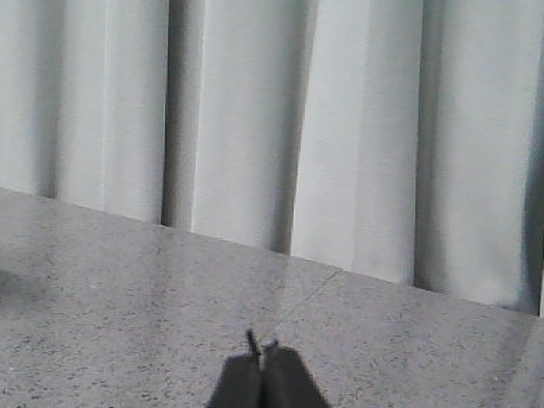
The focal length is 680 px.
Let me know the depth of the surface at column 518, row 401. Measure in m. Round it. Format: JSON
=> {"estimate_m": 0.45}
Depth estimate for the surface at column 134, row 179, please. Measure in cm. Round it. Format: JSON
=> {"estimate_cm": 78}
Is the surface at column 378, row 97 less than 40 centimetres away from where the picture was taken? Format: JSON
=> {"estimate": false}
